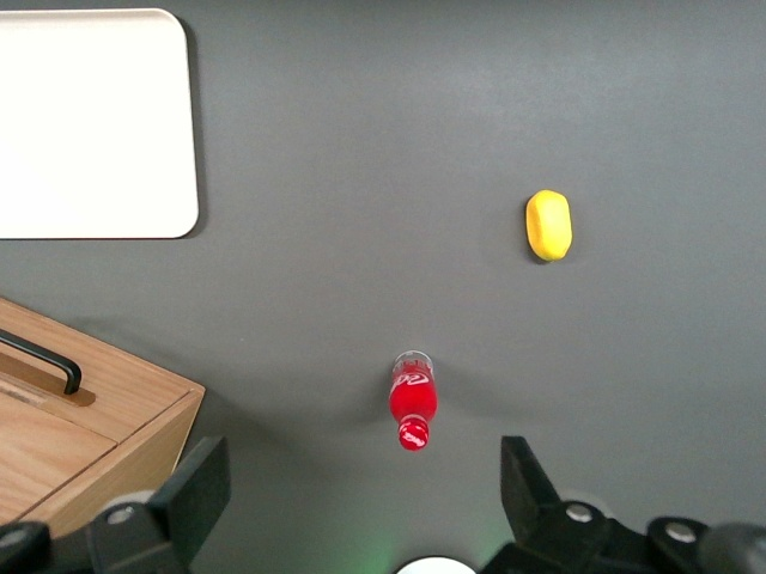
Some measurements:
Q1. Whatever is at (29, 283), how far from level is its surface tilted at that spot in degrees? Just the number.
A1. 0

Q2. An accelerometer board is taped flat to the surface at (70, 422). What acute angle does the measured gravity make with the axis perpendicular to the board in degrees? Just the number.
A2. 86

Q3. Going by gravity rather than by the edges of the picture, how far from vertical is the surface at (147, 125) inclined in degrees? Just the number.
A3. 90

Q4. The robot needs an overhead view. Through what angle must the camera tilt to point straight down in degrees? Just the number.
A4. 9

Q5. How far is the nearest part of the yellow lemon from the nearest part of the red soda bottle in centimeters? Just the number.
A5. 18.2

